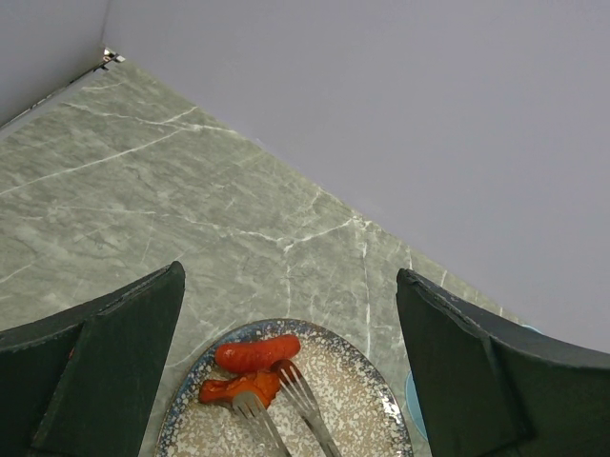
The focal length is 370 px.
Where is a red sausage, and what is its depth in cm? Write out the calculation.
Position in the image: (238, 357)
Opposite edges: (256, 342), (260, 368)
Size in the image = √((260 − 256)² + (368 − 342)²) = 26 px
Actual size ≈ 2.4 cm
Distance = focal length × actual size / size in the image = 370 × 2.4 / 26 = 34.2 cm
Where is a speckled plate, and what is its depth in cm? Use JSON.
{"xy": [360, 411], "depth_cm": 41.2}
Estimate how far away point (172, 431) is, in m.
0.298
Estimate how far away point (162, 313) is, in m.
0.128
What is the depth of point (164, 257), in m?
0.395
